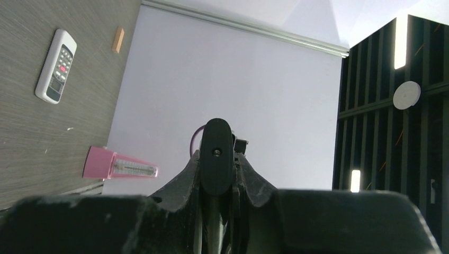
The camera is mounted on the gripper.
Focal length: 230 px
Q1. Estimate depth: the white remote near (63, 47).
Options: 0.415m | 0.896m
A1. 0.415m

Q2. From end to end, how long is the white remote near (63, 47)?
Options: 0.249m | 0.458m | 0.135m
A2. 0.135m

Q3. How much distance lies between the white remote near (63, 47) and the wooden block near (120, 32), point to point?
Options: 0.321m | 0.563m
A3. 0.321m

